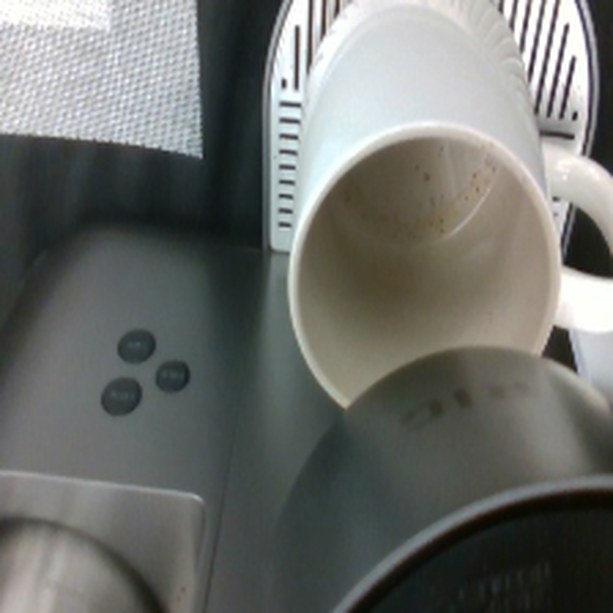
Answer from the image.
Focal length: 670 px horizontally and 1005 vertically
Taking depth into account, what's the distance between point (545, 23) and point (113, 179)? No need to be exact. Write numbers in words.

two hundred twenty-one millimetres

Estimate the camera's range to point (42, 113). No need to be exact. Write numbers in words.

three hundred fifty-one millimetres

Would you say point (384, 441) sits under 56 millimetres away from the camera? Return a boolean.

false

